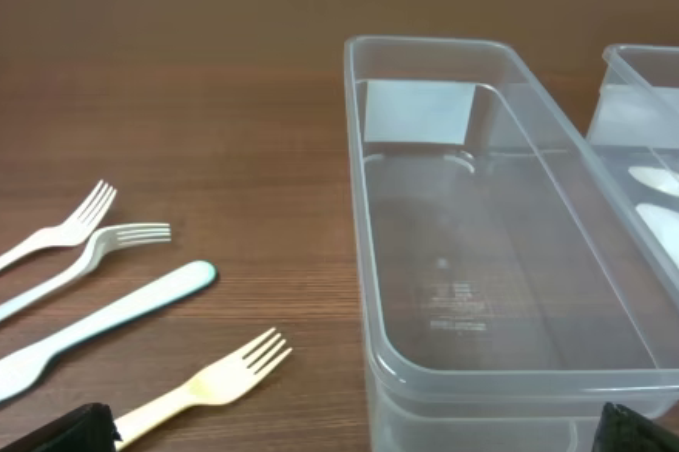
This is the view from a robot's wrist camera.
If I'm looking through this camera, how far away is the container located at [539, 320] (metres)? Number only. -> 0.312
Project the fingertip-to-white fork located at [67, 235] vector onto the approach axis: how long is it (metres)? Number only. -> 0.237
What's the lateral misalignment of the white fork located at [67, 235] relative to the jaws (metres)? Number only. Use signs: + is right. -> -0.198
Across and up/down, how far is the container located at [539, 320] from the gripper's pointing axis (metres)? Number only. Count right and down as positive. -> (0.113, 0.103)
